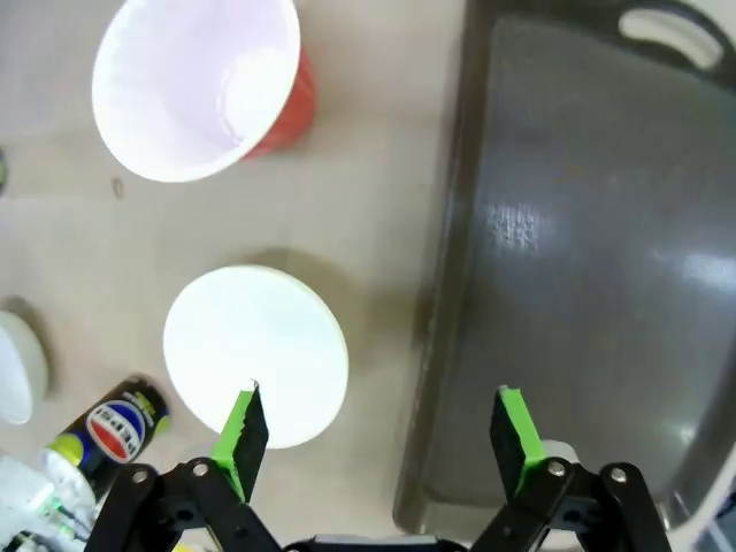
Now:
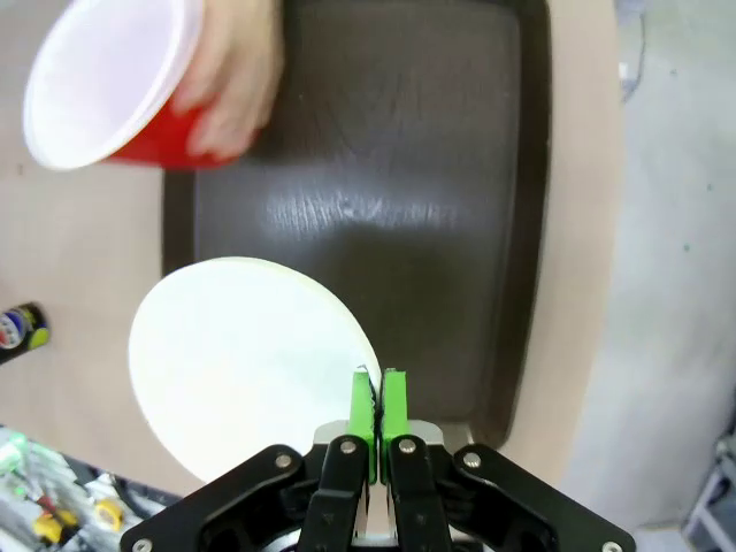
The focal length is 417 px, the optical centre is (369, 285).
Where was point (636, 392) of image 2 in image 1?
hidden
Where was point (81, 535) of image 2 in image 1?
out of view
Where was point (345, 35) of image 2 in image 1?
[661, 114]
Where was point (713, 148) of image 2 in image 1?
out of view
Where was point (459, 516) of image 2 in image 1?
on the gripper
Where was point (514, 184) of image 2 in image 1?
out of view
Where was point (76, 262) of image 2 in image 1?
hidden
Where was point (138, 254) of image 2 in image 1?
[352, 344]
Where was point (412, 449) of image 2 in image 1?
on the gripper
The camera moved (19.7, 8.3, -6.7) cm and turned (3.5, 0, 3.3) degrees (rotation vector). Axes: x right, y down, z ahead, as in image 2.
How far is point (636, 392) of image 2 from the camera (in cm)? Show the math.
In image 1: hidden, so can't triangulate
Depth by eye: about 125.4 cm
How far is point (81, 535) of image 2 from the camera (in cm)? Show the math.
In image 1: out of view, so can't triangulate
Depth by eye: about 62.3 cm
